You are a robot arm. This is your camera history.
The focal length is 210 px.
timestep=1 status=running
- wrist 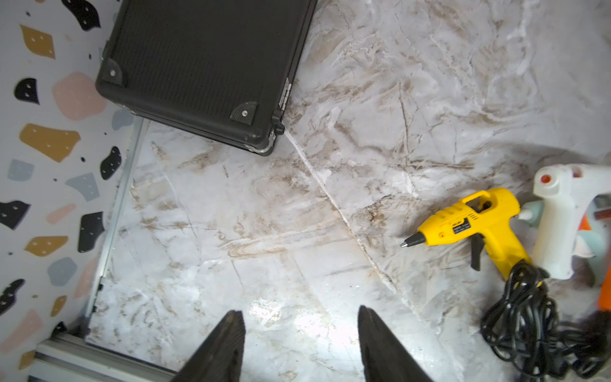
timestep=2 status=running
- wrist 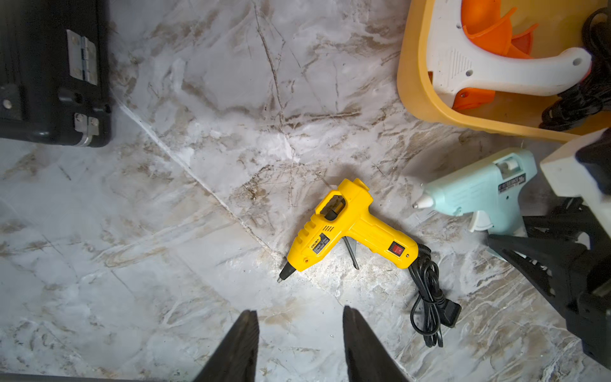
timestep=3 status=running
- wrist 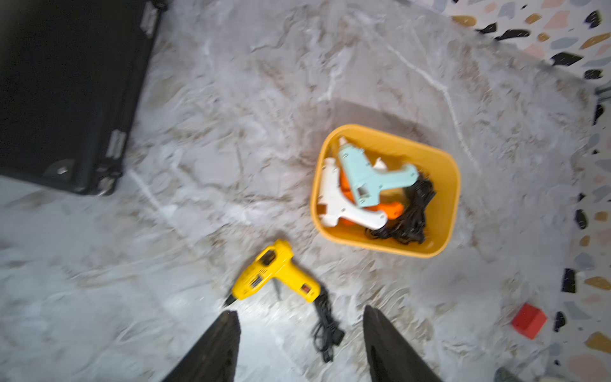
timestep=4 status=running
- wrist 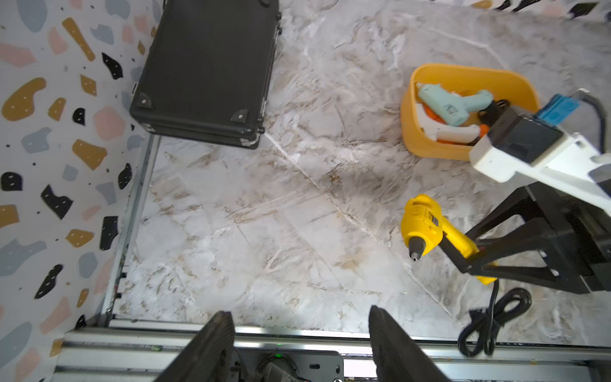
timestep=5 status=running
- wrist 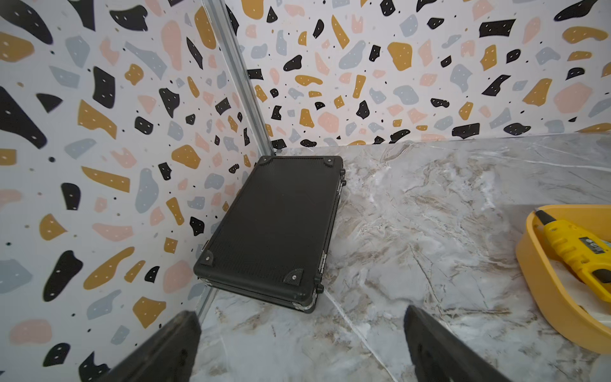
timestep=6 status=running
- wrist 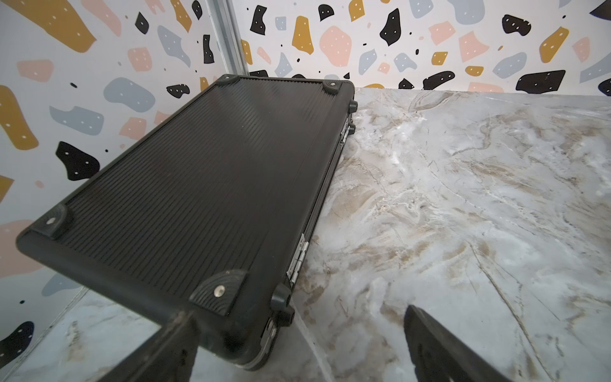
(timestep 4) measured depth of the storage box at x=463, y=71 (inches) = 15.9
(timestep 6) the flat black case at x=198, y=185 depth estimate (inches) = 7.1
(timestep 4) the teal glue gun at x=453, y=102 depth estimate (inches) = 15.3
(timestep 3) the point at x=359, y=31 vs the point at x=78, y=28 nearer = point at x=78, y=28
